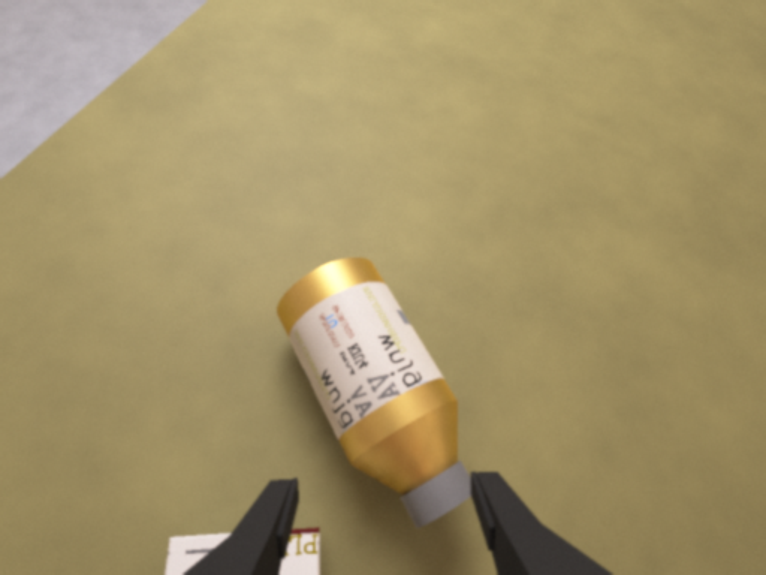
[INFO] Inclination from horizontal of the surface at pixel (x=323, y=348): 44 deg
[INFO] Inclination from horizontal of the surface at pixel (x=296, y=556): 0 deg
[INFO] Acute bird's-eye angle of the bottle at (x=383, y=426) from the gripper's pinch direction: 63 deg
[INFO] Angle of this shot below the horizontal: 60 deg
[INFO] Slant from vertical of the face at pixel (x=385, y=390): 78 deg
